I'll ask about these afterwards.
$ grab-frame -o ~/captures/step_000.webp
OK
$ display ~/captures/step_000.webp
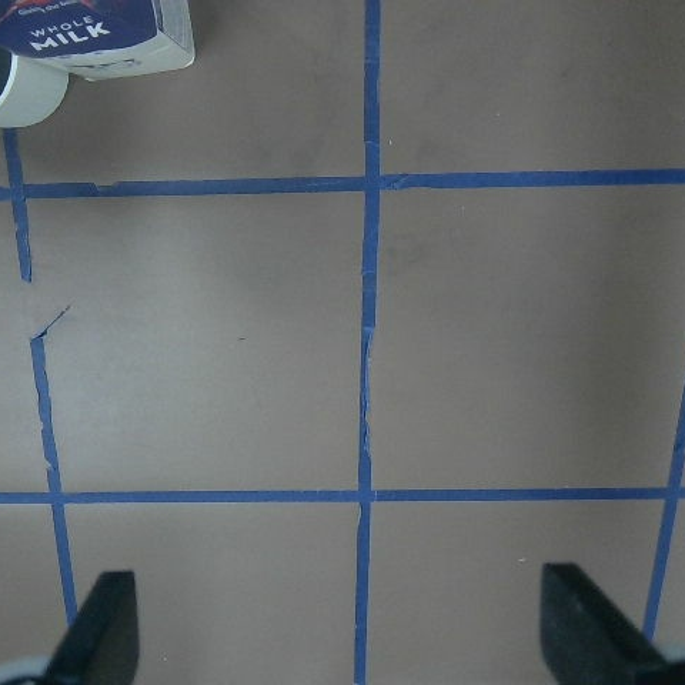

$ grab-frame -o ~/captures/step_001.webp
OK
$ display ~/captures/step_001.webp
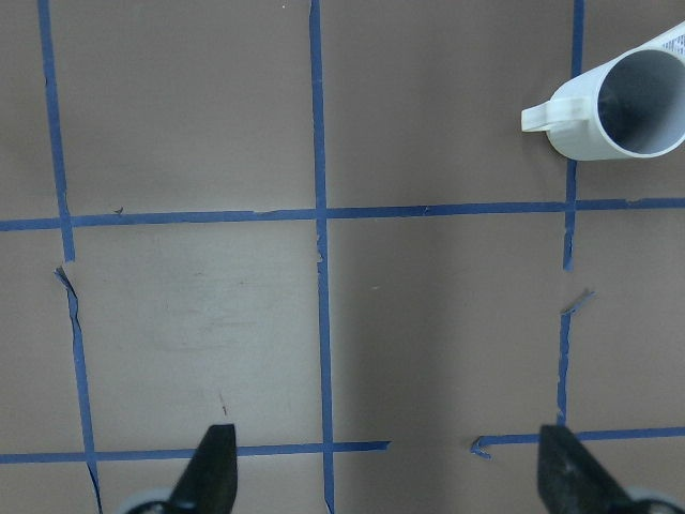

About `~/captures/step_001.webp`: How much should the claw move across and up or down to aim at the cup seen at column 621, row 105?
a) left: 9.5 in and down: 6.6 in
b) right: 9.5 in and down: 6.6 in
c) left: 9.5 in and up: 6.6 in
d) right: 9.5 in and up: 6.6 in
d
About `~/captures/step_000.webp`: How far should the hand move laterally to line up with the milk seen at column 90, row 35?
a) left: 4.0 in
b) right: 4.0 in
a
